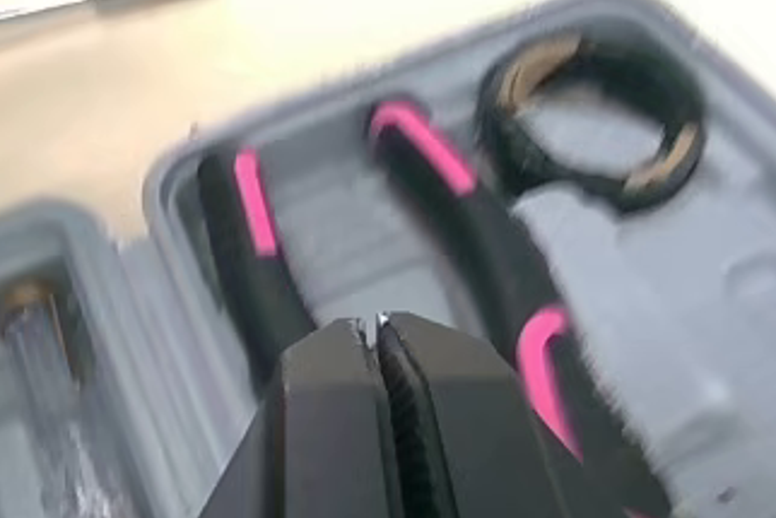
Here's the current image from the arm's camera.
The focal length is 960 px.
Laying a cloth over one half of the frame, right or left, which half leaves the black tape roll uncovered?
left
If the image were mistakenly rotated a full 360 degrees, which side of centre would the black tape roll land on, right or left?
right
